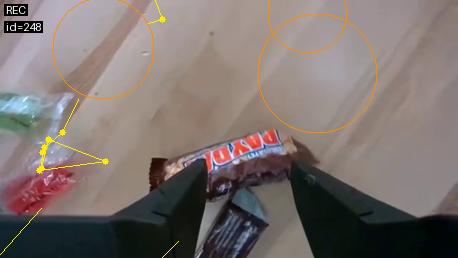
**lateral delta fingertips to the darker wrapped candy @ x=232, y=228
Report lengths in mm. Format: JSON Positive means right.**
{"right_mm": -9}

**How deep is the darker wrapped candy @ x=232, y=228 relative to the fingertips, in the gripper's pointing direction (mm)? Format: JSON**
{"answer_mm": 22}

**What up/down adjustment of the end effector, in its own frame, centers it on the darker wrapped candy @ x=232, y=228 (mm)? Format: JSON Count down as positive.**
{"down_mm": 54}

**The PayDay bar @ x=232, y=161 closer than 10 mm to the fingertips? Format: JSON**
{"answer": false}

